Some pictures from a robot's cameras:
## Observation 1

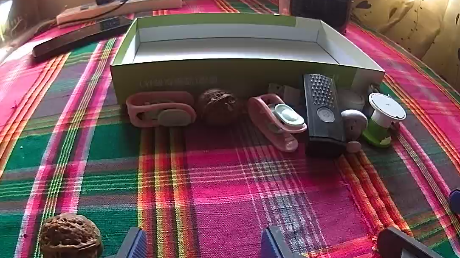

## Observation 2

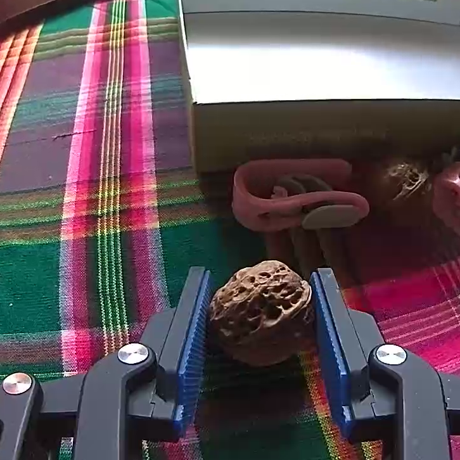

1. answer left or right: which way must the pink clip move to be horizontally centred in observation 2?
Left.
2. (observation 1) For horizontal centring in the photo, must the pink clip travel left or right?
Right.
